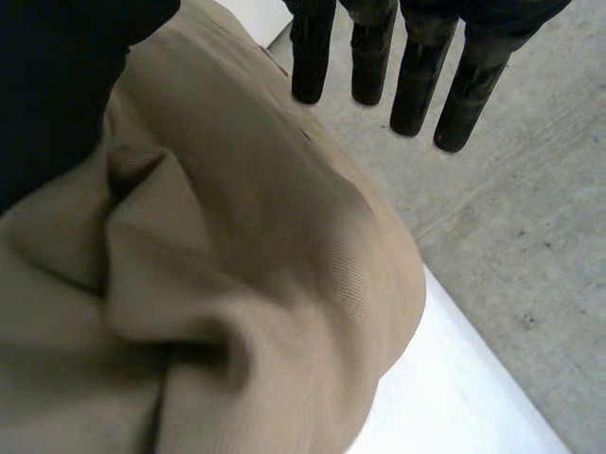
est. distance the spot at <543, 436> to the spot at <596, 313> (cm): 20.4
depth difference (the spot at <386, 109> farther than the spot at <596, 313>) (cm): 19.7
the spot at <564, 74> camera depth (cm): 58.9
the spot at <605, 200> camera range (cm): 54.4
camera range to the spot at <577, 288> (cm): 54.7
